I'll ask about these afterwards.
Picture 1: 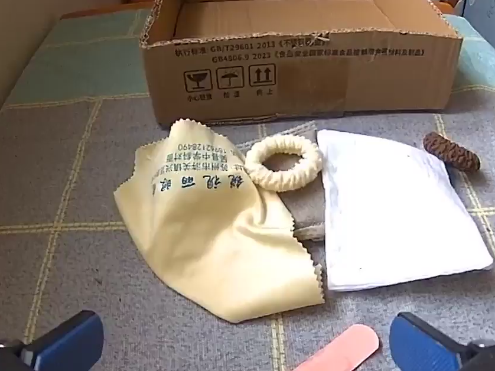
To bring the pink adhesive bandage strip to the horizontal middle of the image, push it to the left.
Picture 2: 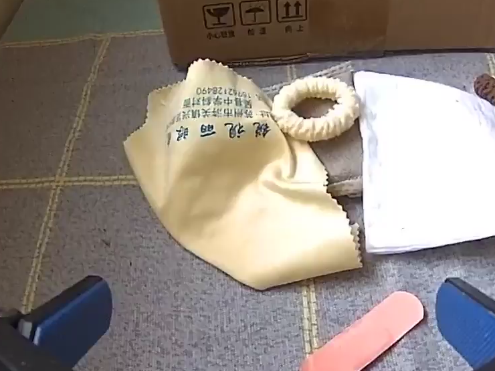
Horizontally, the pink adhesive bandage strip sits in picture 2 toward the right.
